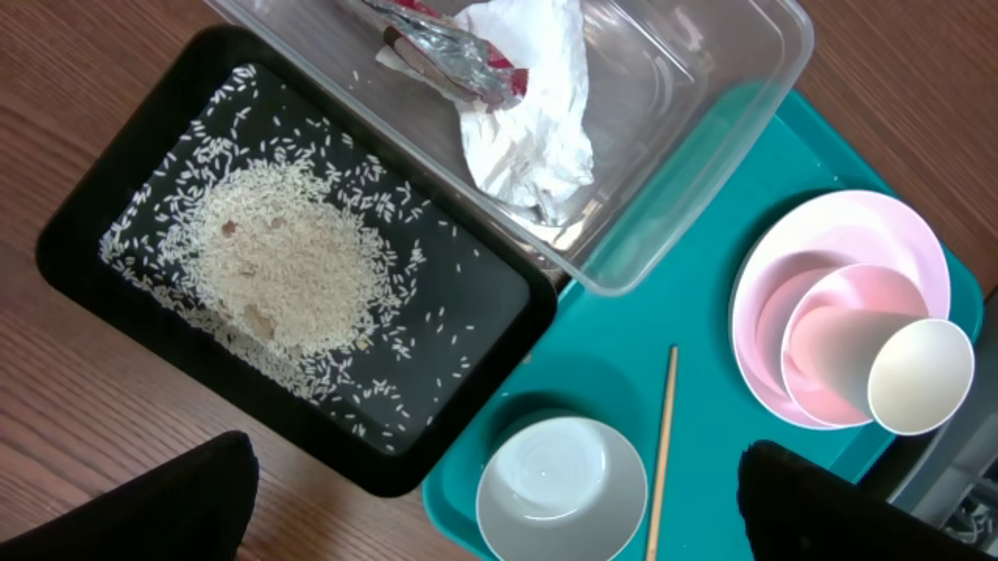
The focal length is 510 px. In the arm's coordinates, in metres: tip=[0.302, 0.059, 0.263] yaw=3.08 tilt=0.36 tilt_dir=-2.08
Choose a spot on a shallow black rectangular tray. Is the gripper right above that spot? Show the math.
Shallow black rectangular tray: at (226, 47)
Spot straight below the gripper: (438, 280)
Gap right in the picture ≈ -0.131 m
Gap up in the picture ≈ 0.150 m
Picture right, in the arm's axes = (cos(yaw), sin(yaw)) = (cos(3.08), sin(3.08)) = (-0.998, 0.062)
Picture up, in the arm's axes = (-sin(yaw), cos(yaw)) = (-0.062, -0.998)
Move = gap right × picture right + gap up × picture up = -0.131 × (-0.998, 0.062) + 0.150 × (-0.062, -0.998) = (0.121, -0.158) m
New position = tip + move = (0.302, 0.059) + (0.121, -0.158) = (0.423, -0.099) m
Length of the move = √(0.121² + (-0.158)²) = 0.199 m
Lined up (within 0.02 m)? 0.199 ≥ 0.02, so no
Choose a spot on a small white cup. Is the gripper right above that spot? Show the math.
Small white cup: at (892, 359)
Spot straight below the gripper: (438, 280)
Gap right in the picture ≈ 0.278 m
Gap up in the picture ≈ -0.040 m
Picture right, in the arm's axes = (cos(yaw), sin(yaw)) = (cos(3.08), sin(3.08)) = (-0.998, 0.062)
Picture up, in the arm's axes = (-sin(yaw), cos(yaw)) = (-0.062, -0.998)
Move = gap right × picture right + gap up × picture up = 0.278 × (-0.998, 0.062) + (-0.040) × (-0.062, -0.998) = (-0.275, 0.057) m
New position = tip + move = (0.302, 0.059) + (-0.275, 0.057) = (0.027, 0.116) m
Length of the move = √((-0.275)² + 0.057²) = 0.281 m
Lined up (within 0.02 m)? 0.281 ≥ 0.02, so no
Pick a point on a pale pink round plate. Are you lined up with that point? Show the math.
Pale pink round plate: at (853, 226)
Spot straight below the gripper: (438, 280)
Gap right in the picture ≈ 0.317 m
Gap up in the picture ≈ 0.041 m
Picture right, in the arm's axes = (cos(yaw), sin(yaw)) = (cos(3.08), sin(3.08)) = (-0.998, 0.062)
Picture up, in the arm's axes = (-sin(yaw), cos(yaw)) = (-0.062, -0.998)
Move = gap right × picture right + gap up × picture up = 0.317 × (-0.998, 0.062) + 0.041 × (-0.062, -0.998) = (-0.319, -0.021) m
New position = tip + move = (0.302, 0.059) + (-0.319, -0.021) = (-0.017, 0.038) m
Length of the move = √((-0.319)² + (-0.021)²) = 0.320 m
Lined up (within 0.02 m)? 0.320 ≥ 0.02, so no
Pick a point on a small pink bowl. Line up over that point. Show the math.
Small pink bowl: at (861, 287)
Spot straight below the gripper: (438, 280)
Gap right in the picture ≈ 0.302 m
Gap up in the picture ≈ -0.002 m
Picture right, in the arm's axes = (cos(yaw), sin(yaw)) = (cos(3.08), sin(3.08)) = (-0.998, 0.062)
Picture up, in the arm's axes = (-sin(yaw), cos(yaw)) = (-0.062, -0.998)
Move = gap right × picture right + gap up × picture up = 0.302 × (-0.998, 0.062) + (-0.002) × (-0.062, -0.998) = (-0.301, 0.021) m
New position = tip + move = (0.302, 0.059) + (-0.301, 0.021) = (0.001, 0.080) m
Length of the move = √((-0.301)² + 0.021²) = 0.302 m
Lined up before the move (within 0.02 m)? 0.302 ≥ 0.02, so no
